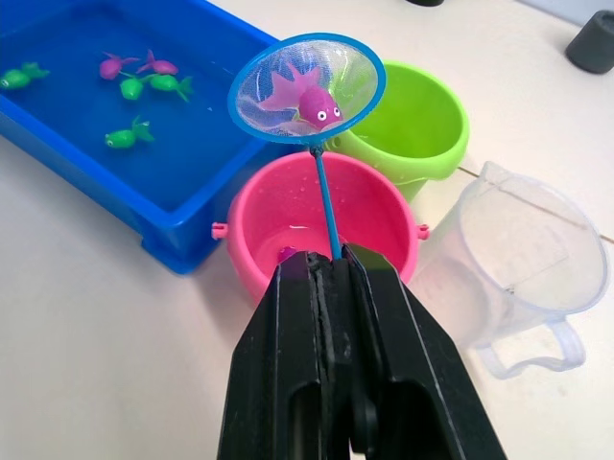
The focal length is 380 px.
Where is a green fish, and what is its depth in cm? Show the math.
Position in the image: (120, 139)
Edge pixels: (106, 139), (148, 127)
Size in pixels = √((148 - 106)² + (139 - 127)²) = 44 px
True size ≈ 3.5 cm
Depth = focal length · true size / size in pixels = 380 · 3.5 / 44 = 30.2 cm
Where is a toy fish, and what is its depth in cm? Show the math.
Position in the image: (299, 93)
Edge pixels: (272, 81), (337, 105)
Size in pixels = √((337 - 272)² + (105 - 81)²) = 69 px
True size ≈ 3.4 cm
Depth = focal length · true size / size in pixels = 380 · 3.4 / 69 = 18.7 cm
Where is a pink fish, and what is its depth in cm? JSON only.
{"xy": [111, 66], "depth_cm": 33.4}
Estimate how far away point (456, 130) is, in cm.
28.3
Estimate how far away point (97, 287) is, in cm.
25.6
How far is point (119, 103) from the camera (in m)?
0.325
